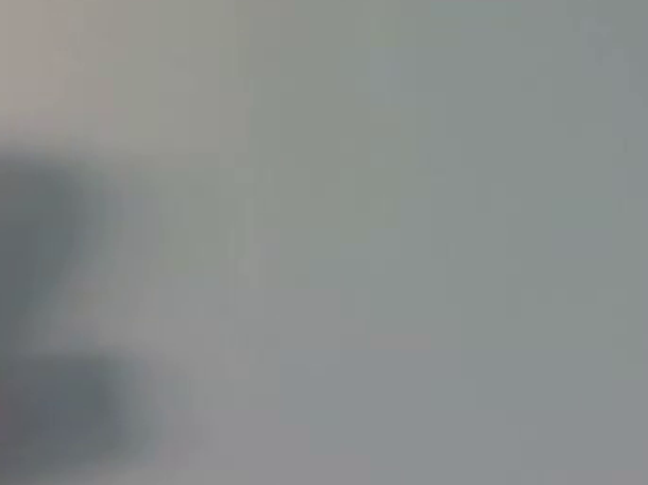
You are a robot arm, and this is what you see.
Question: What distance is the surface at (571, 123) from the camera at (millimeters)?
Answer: 546 millimeters

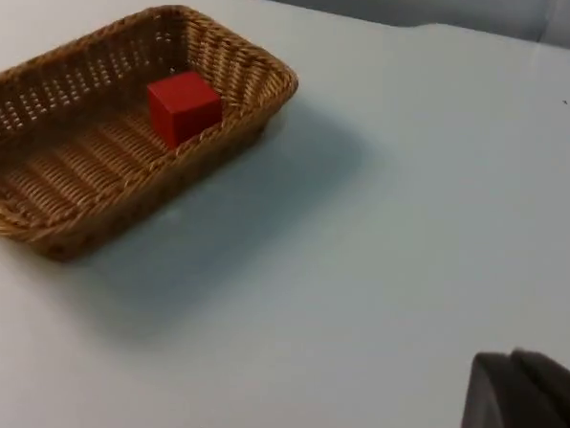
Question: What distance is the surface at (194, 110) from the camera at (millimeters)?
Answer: 517 millimeters

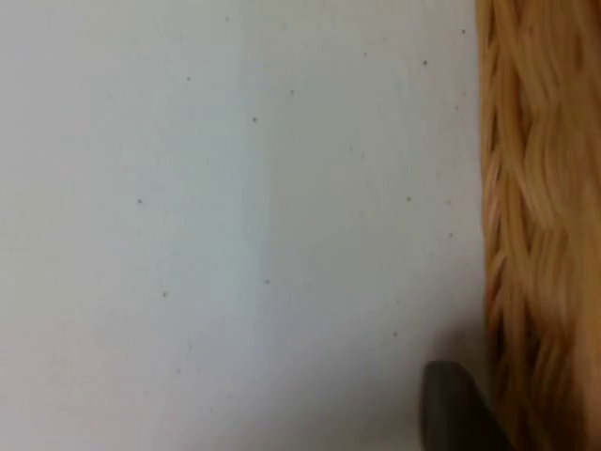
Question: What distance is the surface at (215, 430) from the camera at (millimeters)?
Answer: 114 millimeters

